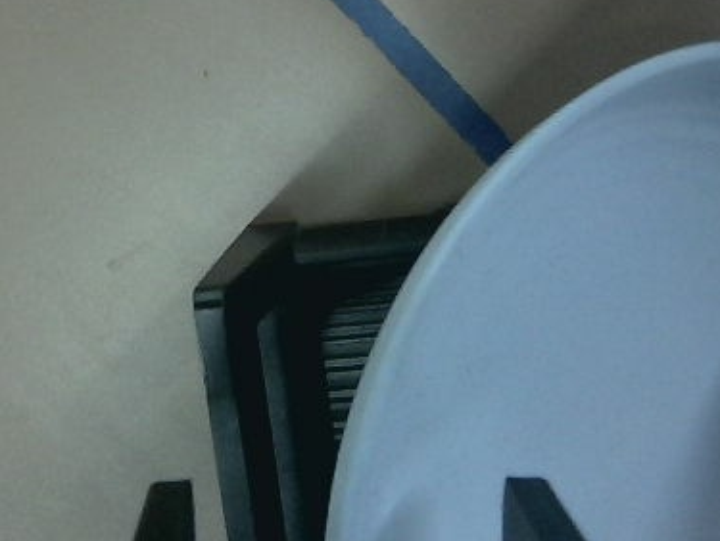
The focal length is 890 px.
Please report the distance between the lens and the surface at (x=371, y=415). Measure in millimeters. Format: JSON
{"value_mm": 183}
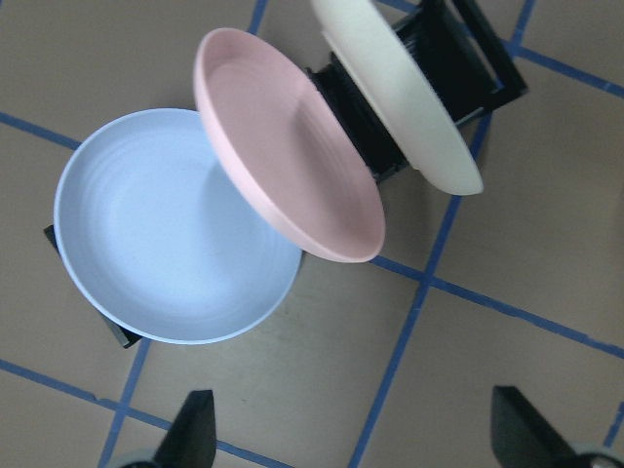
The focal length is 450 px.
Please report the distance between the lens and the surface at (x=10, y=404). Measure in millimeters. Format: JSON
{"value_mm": 449}
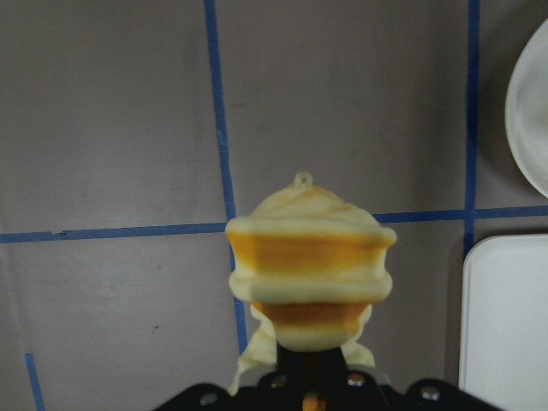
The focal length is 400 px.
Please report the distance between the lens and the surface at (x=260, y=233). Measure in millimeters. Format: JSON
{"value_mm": 128}
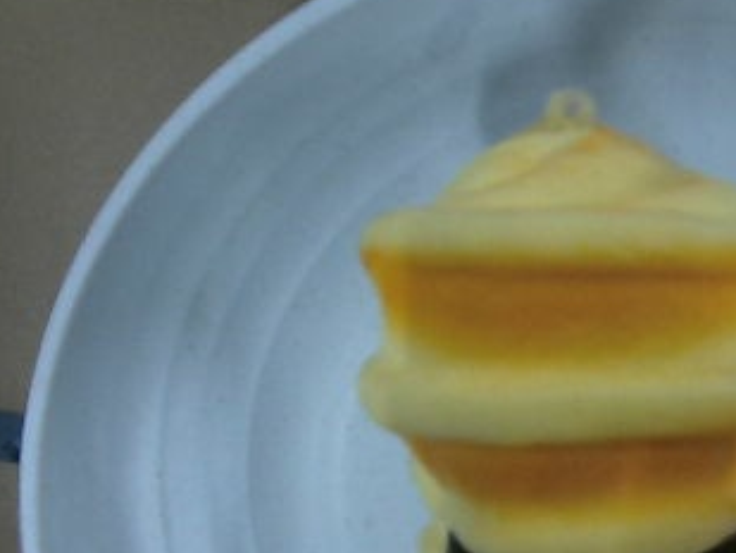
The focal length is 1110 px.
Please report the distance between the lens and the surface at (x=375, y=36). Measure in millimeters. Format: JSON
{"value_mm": 152}
